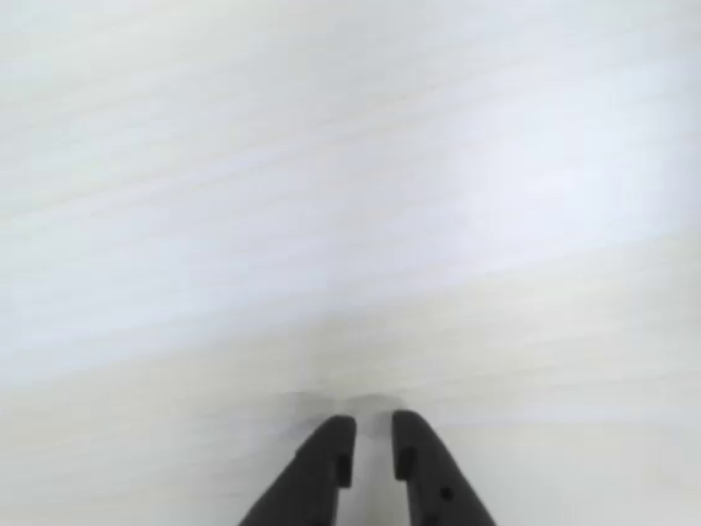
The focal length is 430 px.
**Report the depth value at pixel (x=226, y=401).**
Close to 12.6 cm.

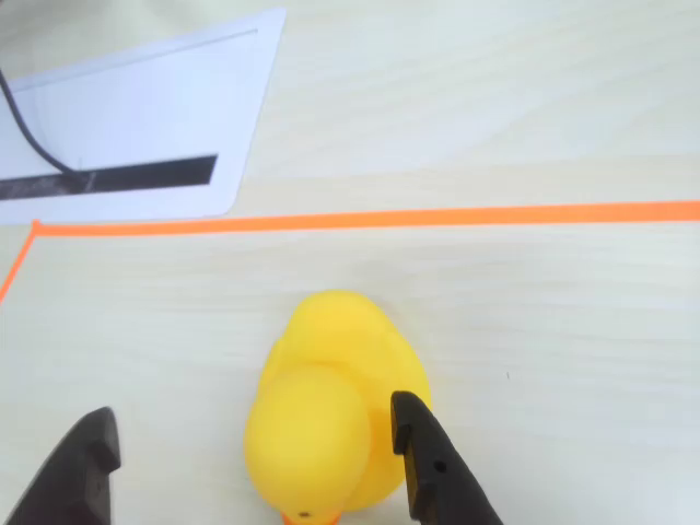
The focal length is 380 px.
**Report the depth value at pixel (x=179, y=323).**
Close to 20.9 cm.

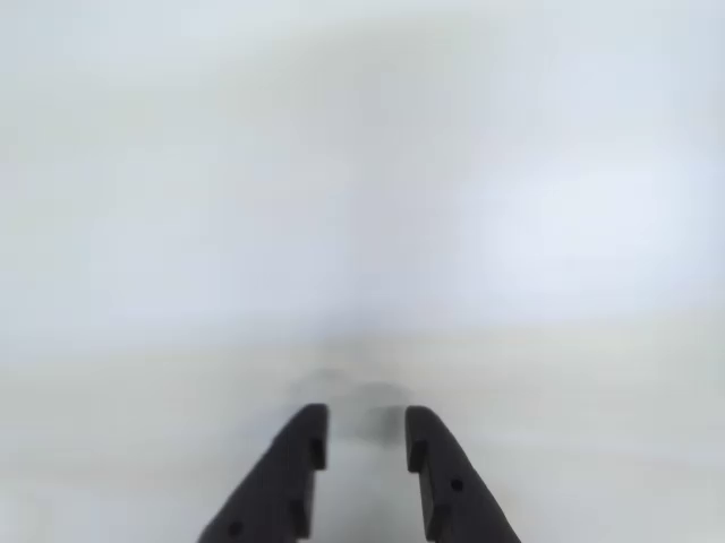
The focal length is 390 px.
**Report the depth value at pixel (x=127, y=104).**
Close to 15.0 cm.

